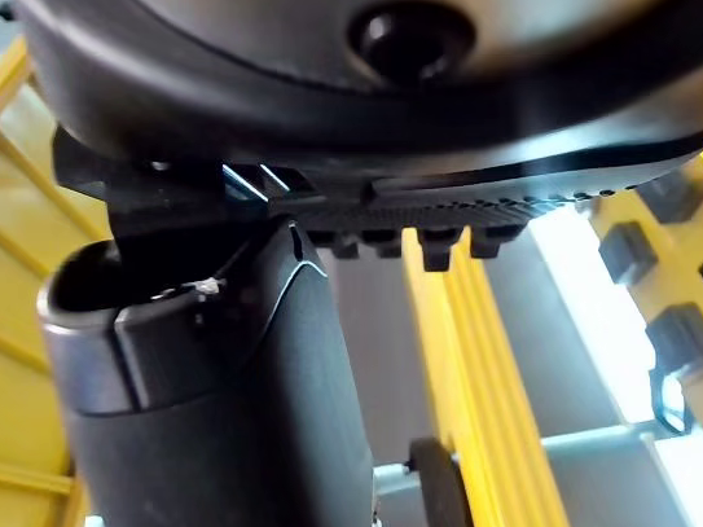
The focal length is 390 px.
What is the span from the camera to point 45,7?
4.6 centimetres

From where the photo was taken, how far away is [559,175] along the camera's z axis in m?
0.066

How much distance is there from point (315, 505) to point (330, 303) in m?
0.041

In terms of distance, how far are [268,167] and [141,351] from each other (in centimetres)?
3.4

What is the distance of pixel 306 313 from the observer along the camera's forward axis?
75mm

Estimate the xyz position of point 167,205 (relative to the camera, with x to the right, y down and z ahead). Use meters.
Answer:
(-0.031, -0.010, 0.069)

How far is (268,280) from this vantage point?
6.4cm

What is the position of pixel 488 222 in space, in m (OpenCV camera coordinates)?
(0.035, -0.010, 0.099)

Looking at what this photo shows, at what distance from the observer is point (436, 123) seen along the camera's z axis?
2.09 inches

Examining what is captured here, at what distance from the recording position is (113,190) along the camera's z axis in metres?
0.070

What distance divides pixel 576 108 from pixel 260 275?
0.050 m

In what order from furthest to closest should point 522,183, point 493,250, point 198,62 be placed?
point 493,250 > point 522,183 > point 198,62

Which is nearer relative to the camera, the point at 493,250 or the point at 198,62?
the point at 198,62

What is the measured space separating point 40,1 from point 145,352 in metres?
0.042

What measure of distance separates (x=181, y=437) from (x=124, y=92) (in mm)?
45

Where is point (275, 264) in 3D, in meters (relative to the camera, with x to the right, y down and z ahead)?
(-0.013, 0.000, 0.067)

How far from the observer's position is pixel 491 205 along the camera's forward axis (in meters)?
0.084

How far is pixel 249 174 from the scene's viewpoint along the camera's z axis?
73 mm

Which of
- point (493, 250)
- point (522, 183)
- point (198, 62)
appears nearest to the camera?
point (198, 62)

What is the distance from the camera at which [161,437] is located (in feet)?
0.174

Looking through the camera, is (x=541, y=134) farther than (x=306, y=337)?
No

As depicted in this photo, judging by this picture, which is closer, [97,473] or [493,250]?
[97,473]

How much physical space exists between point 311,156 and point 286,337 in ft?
0.097
